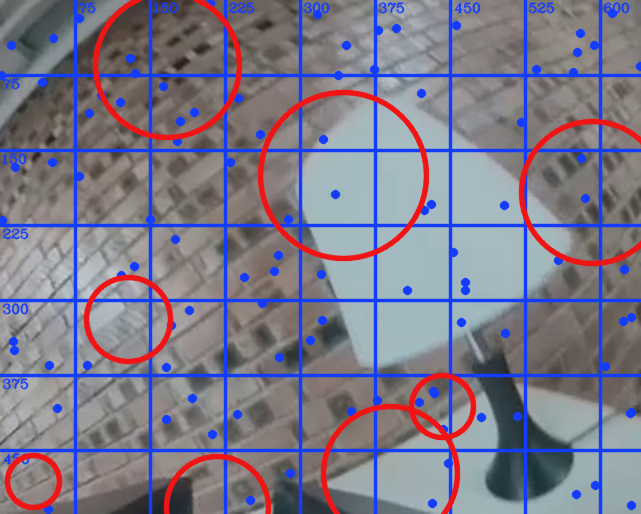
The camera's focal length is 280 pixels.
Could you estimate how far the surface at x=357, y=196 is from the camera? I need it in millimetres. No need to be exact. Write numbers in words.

Two hundred fifty-six millimetres

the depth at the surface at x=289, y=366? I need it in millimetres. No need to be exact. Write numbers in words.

Four hundred sixty-nine millimetres

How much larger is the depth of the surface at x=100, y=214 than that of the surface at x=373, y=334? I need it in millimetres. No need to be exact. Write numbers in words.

Three hundred eleven millimetres

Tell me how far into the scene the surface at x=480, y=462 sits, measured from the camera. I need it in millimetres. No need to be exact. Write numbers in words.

Three hundred forty-nine millimetres

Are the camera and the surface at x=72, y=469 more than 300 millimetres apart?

Yes

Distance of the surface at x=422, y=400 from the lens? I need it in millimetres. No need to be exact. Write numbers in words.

Four hundred fifty-six millimetres

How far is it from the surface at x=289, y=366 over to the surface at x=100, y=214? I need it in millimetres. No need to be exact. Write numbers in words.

Five hundred sixty-six millimetres

